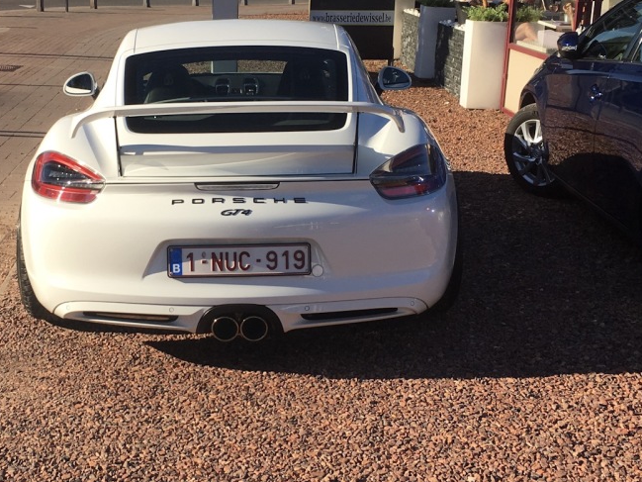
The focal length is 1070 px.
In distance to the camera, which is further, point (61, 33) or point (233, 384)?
point (61, 33)

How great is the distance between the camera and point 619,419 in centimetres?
425

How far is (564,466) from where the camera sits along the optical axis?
12.6ft

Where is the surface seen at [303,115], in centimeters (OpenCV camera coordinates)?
(-8, -58, 493)

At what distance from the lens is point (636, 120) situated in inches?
226

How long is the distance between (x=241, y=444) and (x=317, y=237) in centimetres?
89

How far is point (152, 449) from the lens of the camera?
386cm

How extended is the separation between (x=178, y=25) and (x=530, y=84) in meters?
2.96

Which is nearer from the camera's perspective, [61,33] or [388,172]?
[388,172]

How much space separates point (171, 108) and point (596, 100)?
2978mm

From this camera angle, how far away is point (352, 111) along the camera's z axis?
14.8 ft

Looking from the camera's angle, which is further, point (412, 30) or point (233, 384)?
point (412, 30)

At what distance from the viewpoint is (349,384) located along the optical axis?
178 inches

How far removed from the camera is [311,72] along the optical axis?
5.35 metres

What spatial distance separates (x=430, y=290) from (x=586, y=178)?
7.64 ft

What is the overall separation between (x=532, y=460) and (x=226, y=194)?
1536 mm

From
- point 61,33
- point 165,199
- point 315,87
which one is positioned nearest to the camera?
point 165,199

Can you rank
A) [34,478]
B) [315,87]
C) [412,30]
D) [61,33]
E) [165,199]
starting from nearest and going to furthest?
[34,478] → [165,199] → [315,87] → [412,30] → [61,33]

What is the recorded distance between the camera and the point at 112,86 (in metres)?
5.12

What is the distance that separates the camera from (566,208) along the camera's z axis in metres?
7.59

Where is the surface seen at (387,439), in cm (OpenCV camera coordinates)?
(24, 74, 401)

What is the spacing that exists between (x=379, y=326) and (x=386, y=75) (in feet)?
5.17

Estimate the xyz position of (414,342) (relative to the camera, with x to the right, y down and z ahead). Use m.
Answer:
(0.43, 0.47, 5.02)
